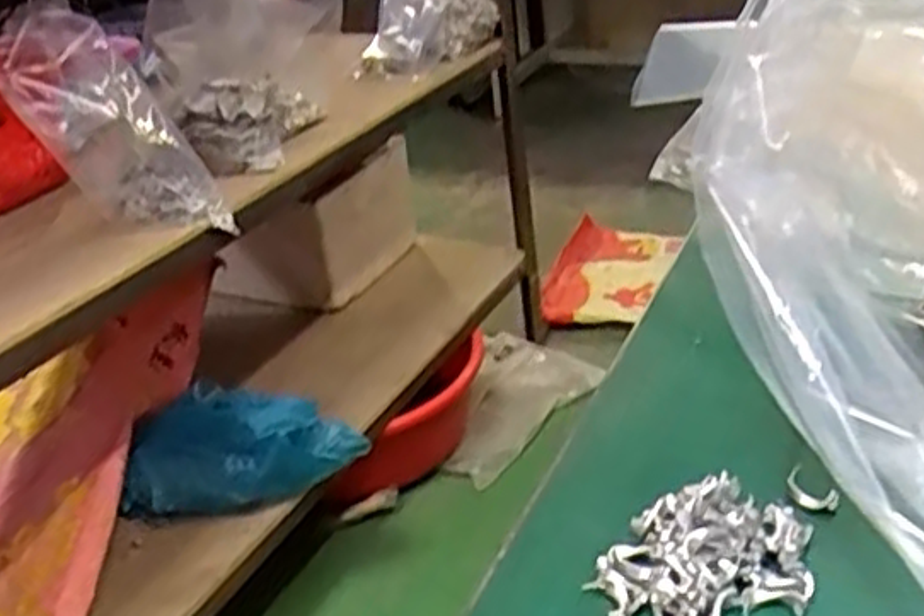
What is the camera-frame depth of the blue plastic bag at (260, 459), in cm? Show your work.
Edge pixels: (129, 454), (370, 443)
True size parallel to the image plane ≈ 28.9 cm
Size in the image = √((370 - 129)² + (454 - 443)²) = 241 px
Focal length ≈ 970 px
Distance = focal length × true size / size in the image = 970 × 28.9 / 241 = 116.3 cm
